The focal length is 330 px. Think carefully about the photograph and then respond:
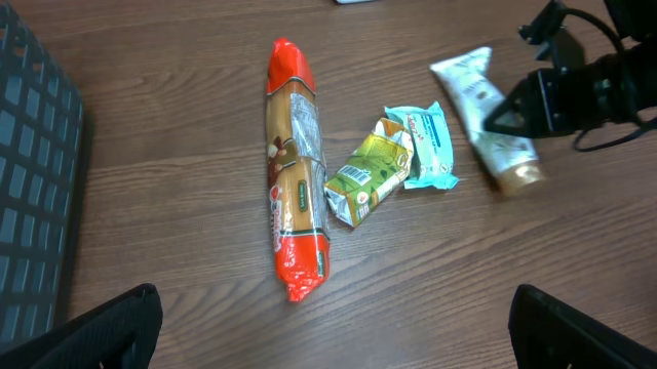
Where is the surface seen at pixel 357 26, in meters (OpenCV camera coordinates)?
(0.041, -0.236, 0.492)

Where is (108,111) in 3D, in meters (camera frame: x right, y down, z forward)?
(-0.279, -0.094, 0.416)

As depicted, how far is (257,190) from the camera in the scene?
0.403m

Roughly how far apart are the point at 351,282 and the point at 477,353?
16.1cm

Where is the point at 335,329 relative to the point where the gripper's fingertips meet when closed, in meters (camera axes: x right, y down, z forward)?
(0.007, 0.125, 0.269)

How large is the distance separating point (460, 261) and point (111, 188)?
42.2 centimetres

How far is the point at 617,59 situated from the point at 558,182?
0.636 ft

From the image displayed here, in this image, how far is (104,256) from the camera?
36.4 centimetres

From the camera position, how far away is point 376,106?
45.3 centimetres

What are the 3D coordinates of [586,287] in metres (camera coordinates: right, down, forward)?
(0.314, 0.125, 0.403)

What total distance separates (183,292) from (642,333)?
1.753 feet

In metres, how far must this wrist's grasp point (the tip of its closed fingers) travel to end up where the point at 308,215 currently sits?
0.244

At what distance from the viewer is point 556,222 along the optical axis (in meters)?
0.426

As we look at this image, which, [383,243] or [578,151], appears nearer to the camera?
[383,243]

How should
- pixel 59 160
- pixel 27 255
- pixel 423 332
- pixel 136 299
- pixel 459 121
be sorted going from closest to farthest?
pixel 136 299 → pixel 27 255 → pixel 59 160 → pixel 423 332 → pixel 459 121

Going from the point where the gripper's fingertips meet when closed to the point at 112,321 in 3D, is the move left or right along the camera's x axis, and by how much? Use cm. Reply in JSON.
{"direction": "left", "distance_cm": 4.7}

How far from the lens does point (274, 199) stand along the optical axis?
1.180ft

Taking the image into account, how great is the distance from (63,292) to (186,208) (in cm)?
14.9

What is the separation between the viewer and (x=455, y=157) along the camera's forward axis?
1.446ft

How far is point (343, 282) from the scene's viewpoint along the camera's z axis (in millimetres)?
380

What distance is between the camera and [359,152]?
41.1cm

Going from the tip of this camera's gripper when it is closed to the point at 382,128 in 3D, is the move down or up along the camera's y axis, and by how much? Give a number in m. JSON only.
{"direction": "up", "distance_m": 0.101}

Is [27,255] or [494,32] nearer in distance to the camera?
[27,255]

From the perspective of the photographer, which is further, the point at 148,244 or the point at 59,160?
the point at 148,244

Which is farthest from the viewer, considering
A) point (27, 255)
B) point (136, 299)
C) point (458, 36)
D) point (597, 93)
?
point (458, 36)

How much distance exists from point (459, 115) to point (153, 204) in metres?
0.409

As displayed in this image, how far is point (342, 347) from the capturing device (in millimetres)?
360
